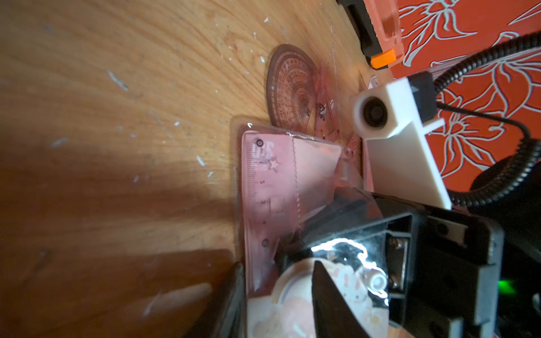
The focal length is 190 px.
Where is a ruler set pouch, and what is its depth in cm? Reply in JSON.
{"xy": [279, 177], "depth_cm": 12.0}
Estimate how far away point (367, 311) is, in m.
0.102
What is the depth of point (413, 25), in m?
0.529
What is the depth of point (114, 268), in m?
0.061
